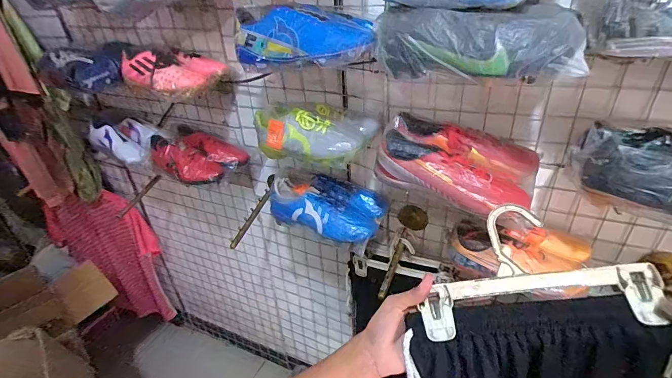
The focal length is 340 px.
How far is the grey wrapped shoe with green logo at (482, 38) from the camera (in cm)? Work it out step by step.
Edges: (376, 43), (587, 42)
Physical size ≈ 30.7 cm
Size in pixels = √((587 - 376)² + (43 - 42)²) = 211 px
Distance from the camera = focal length × physical size / size in pixels = 340 × 30.7 / 211 = 49.5 cm
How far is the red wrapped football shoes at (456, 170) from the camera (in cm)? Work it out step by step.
Edges: (380, 141), (533, 195)
Physical size ≈ 29.3 cm
Size in pixels = √((533 - 380)² + (195 - 141)²) = 162 px
Distance from the camera = focal length × physical size / size in pixels = 340 × 29.3 / 162 = 61.5 cm
